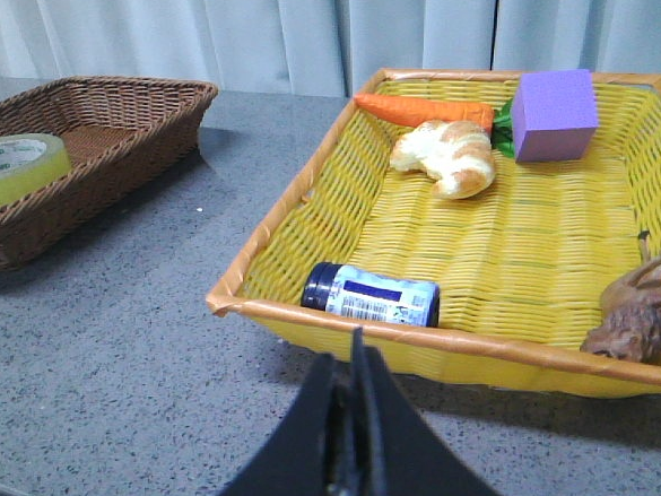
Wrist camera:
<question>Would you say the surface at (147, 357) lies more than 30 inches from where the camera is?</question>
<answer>No.</answer>
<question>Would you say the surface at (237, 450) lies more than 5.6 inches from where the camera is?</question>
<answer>Yes.</answer>
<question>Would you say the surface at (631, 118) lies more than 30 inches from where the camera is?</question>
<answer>No.</answer>
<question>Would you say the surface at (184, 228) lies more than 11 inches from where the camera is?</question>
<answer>Yes.</answer>
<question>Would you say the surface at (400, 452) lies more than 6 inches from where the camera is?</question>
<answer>No.</answer>
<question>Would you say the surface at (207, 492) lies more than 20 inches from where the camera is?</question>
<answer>No.</answer>
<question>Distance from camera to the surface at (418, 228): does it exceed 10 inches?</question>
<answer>Yes.</answer>
